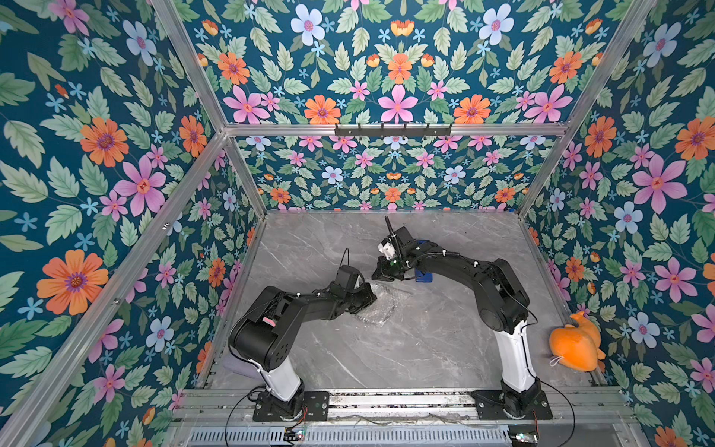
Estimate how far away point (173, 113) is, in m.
0.75
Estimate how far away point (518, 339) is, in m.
0.59
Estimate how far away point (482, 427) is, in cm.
71.9
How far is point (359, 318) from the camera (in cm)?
89.2
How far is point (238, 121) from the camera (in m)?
0.94
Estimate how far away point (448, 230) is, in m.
1.16
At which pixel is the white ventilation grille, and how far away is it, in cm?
(193, 435), 71.3 cm
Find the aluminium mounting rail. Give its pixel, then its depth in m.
(193, 405), 0.771 m
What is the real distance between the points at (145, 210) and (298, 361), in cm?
57.7
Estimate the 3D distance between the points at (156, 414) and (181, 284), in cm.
32.8
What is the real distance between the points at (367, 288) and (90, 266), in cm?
63.0
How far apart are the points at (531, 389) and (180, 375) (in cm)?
93.6
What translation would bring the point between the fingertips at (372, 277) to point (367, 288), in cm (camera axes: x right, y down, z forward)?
-1.3, 2.3, -8.8
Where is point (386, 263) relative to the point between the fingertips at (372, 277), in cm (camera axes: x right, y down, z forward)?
4.6, -5.5, -7.3
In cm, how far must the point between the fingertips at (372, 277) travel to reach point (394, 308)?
12.9
